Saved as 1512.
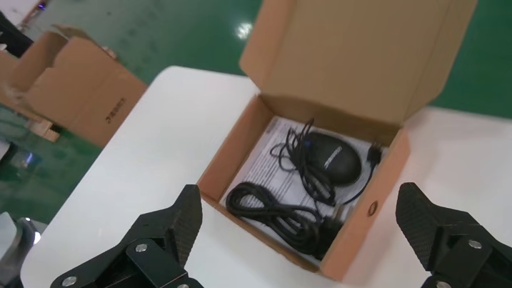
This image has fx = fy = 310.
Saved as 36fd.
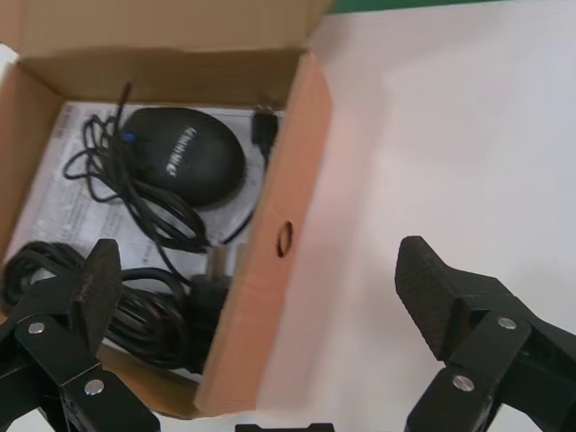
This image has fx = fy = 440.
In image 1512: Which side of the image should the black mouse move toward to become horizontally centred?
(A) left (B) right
(A) left
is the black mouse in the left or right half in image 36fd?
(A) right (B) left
(B) left
